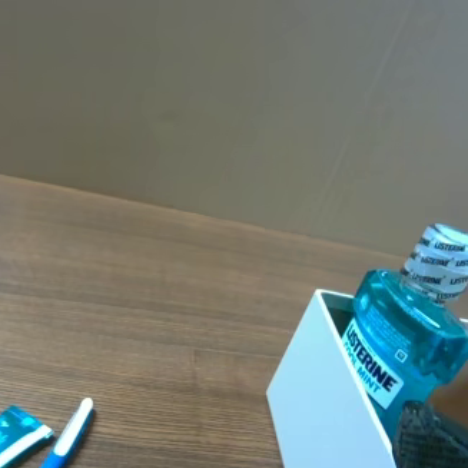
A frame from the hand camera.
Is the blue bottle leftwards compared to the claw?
no

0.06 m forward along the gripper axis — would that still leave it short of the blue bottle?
yes

